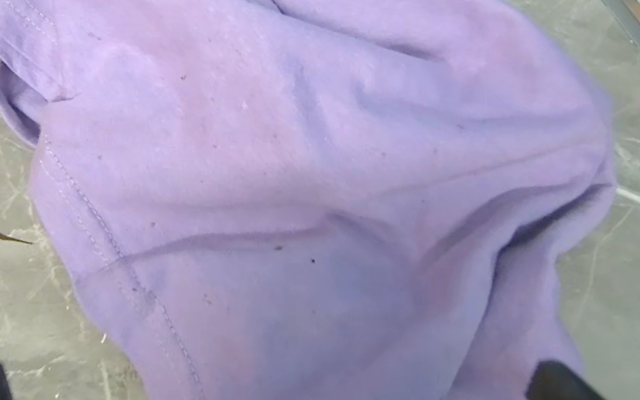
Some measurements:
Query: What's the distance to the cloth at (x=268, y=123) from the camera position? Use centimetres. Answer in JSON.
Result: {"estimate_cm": 18.7}
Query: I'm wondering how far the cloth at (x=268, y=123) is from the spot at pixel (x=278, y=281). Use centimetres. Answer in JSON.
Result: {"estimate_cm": 5.2}
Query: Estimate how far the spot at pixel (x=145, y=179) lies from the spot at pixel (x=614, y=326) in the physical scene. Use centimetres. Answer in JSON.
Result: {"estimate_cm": 18.8}
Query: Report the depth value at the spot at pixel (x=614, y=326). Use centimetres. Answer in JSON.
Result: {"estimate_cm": 22.3}
